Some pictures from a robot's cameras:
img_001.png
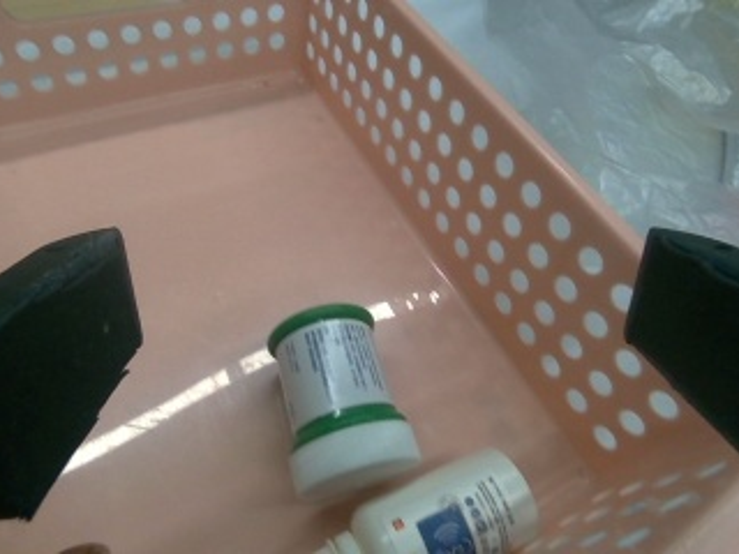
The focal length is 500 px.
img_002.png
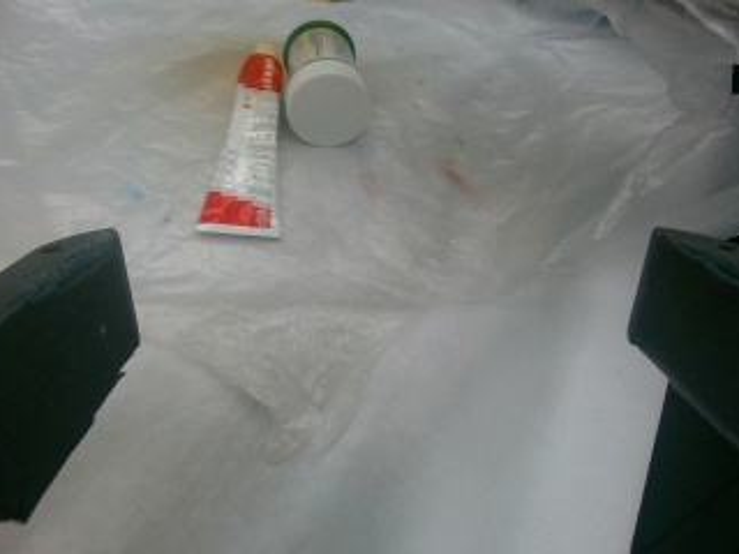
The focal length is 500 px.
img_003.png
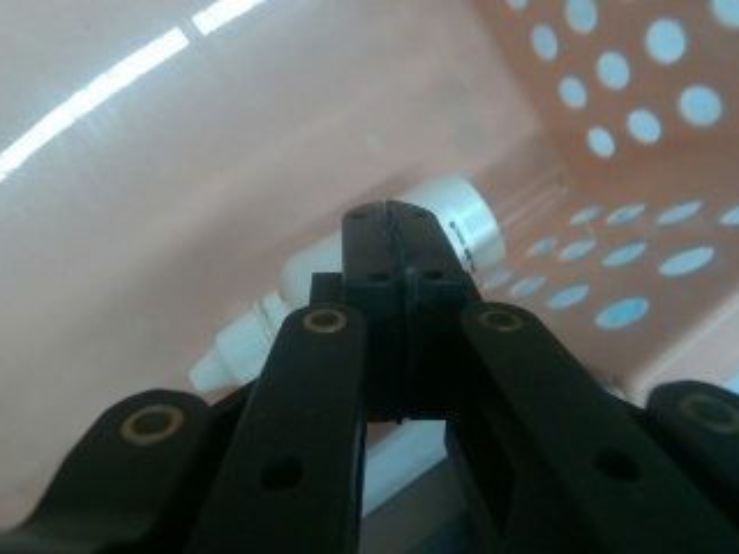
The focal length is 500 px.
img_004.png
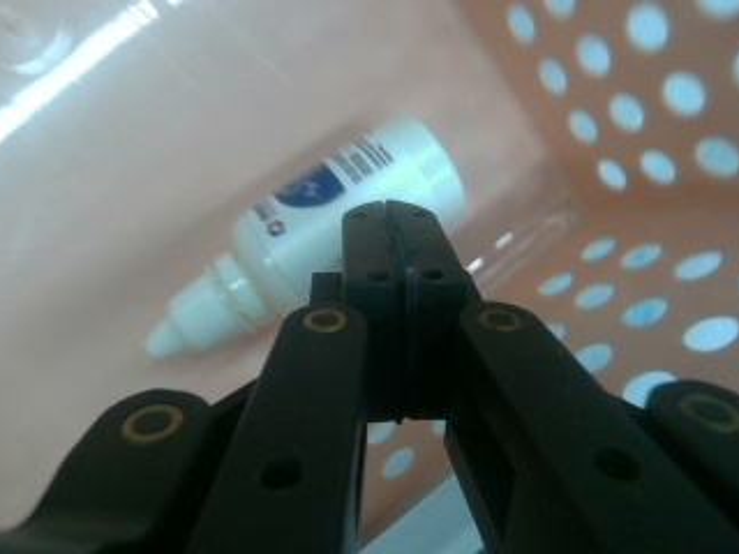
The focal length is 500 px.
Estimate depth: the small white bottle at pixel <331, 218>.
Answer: As far as I can tell, the small white bottle at pixel <331, 218> is 10.7cm from the camera.
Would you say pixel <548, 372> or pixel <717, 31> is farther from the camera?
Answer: Comparing pixel <717, 31> and pixel <548, 372>, the more distant object is pixel <717, 31>.
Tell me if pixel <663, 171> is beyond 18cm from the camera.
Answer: no
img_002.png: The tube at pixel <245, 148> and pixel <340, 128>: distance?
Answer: The tube at pixel <245, 148> and pixel <340, 128> are 4.9cm apart.
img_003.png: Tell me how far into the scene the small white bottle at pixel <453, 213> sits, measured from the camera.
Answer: Measured from the camera, the small white bottle at pixel <453, 213> is 12.0cm away.
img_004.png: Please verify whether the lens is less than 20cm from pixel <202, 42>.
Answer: yes
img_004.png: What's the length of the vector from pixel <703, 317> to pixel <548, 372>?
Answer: The direct distance between pixel <703, 317> and pixel <548, 372> works out to 4.8cm.
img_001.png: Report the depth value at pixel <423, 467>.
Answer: The distance between the lens and pixel <423, 467> is 18.1cm.
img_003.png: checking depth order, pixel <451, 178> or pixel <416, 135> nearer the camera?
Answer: Weighing pixel <451, 178> against pixel <416, 135> for camera distance, the nearer is pixel <451, 178>.
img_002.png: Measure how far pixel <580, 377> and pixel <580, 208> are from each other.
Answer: The real-world distance between pixel <580, 377> and pixel <580, 208> is approximately 9.1cm.
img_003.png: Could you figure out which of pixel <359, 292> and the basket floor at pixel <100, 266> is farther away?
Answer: Checking pixel <359, 292> against the basket floor at pixel <100, 266>, the farther from the camera turns out to be the basket floor at pixel <100, 266>.
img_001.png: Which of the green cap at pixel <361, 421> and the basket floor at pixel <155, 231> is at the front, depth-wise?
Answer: Of the green cap at pixel <361, 421> and the basket floor at pixel <155, 231>, the camera is closer to the green cap.
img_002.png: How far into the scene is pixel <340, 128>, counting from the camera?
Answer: The camera depth at pixel <340, 128> is 24.7cm.
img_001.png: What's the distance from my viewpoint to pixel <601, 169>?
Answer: Looking through the camera, pixel <601, 169> is about 28.5cm away.
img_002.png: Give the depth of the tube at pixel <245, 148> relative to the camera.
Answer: In camera coordinates, the tube at pixel <245, 148> has a depth of 22.7cm.
